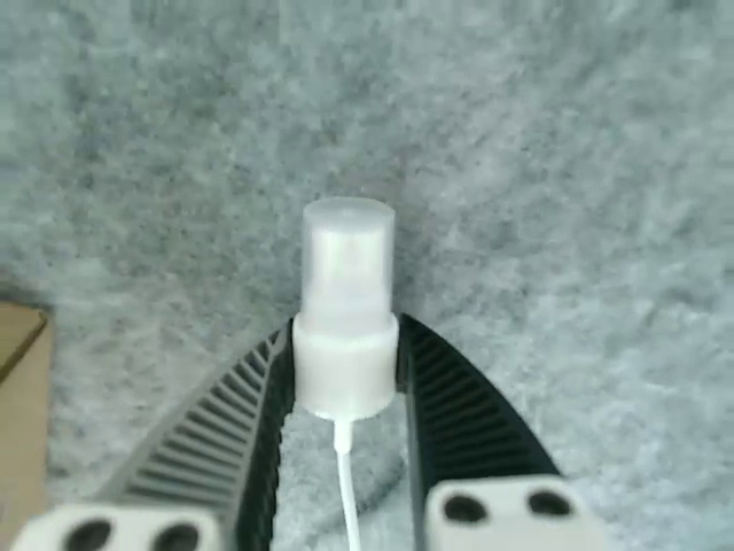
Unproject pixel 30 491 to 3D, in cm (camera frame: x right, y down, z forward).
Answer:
(-9.7, 6.1, 14.9)

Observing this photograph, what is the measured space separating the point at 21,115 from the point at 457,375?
100mm

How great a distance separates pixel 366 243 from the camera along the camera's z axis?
0.102m

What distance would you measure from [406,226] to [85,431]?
0.341 ft

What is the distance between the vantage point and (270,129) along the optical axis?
0.341 feet

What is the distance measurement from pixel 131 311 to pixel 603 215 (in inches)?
4.35

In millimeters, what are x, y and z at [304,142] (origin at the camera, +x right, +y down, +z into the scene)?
(-12, -28, 105)

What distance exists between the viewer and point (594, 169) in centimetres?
10.7

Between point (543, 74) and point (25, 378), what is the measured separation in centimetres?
13.5

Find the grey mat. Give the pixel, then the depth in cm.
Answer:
(551, 138), 10.4 cm

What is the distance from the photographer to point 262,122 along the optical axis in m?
0.103

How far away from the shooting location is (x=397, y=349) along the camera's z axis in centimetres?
12.0

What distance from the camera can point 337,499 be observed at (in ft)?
0.514

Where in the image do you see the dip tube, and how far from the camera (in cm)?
(345,482), 14.3 cm

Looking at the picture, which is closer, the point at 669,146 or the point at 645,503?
the point at 669,146

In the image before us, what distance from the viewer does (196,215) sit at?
11.3 centimetres

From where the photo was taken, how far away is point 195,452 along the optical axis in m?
0.088

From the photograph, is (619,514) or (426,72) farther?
(619,514)
